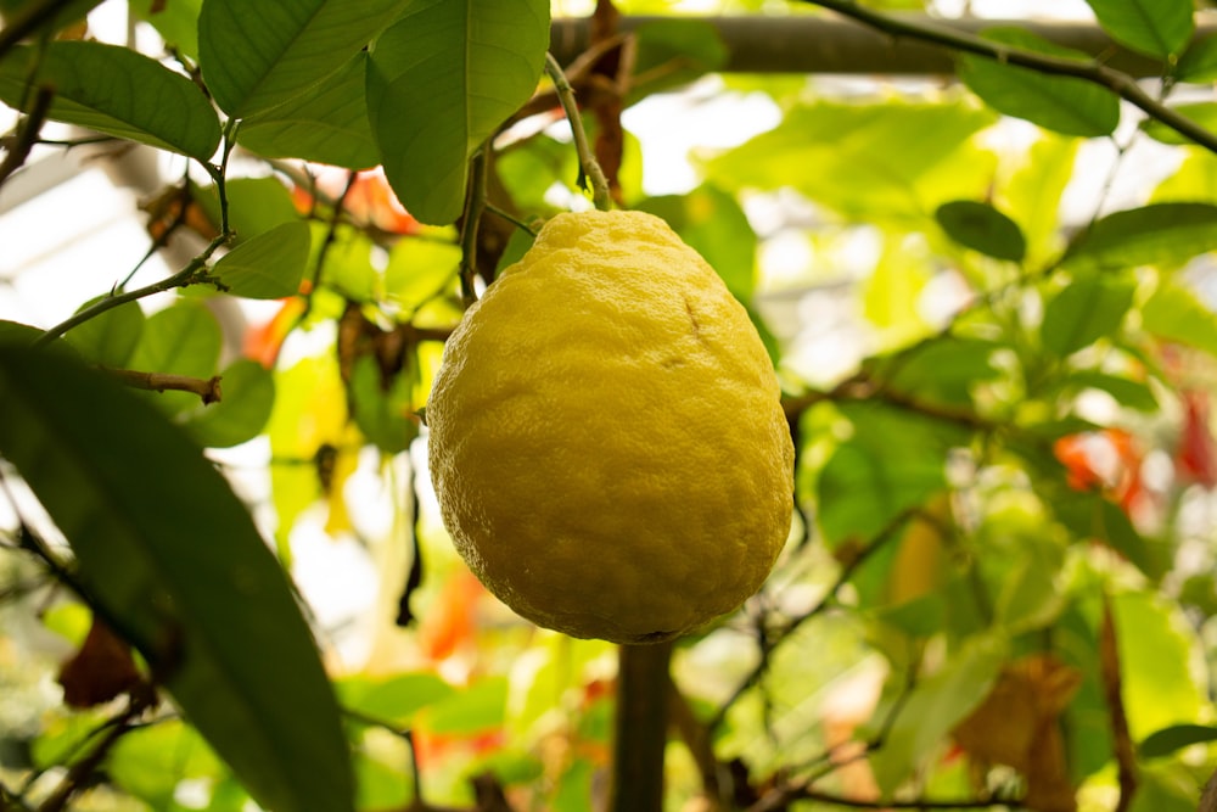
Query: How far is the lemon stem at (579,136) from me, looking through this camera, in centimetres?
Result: 45.9
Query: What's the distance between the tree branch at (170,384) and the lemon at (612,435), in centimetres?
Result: 11.5
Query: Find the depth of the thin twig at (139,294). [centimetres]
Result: 42.2
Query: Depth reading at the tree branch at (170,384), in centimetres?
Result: 42.2
